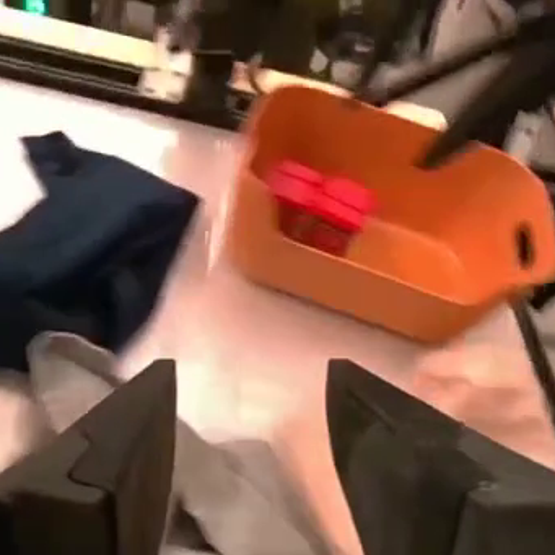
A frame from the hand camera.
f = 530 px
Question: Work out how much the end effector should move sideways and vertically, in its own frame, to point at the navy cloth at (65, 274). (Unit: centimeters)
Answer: 12.6 centimeters left; 7.4 centimeters down.

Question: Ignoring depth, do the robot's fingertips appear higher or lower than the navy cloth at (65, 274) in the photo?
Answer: Lower.

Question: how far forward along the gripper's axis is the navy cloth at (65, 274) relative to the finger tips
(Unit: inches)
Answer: 12.1 inches.

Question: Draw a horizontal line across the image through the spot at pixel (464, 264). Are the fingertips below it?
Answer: Yes.

